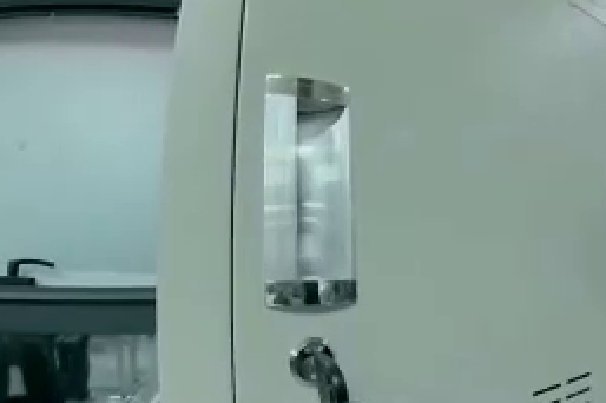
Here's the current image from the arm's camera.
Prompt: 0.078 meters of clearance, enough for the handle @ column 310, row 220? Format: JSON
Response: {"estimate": true}

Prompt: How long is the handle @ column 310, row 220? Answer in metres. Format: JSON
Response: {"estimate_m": 0.110}

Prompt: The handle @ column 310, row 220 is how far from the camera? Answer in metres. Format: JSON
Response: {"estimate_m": 0.162}

